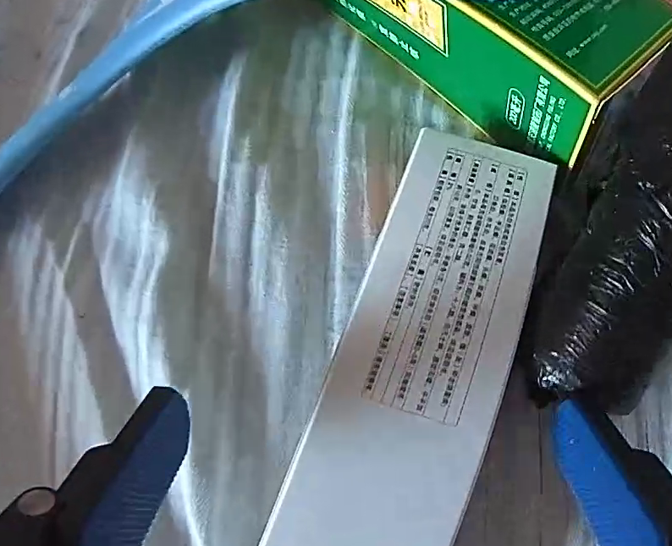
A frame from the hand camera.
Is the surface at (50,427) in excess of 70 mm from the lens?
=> Yep
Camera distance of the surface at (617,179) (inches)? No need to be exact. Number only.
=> 4
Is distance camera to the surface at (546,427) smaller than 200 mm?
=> Yep
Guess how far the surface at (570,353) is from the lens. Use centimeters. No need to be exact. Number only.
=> 11
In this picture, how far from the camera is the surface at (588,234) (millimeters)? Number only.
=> 110
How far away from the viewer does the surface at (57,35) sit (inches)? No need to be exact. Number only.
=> 8
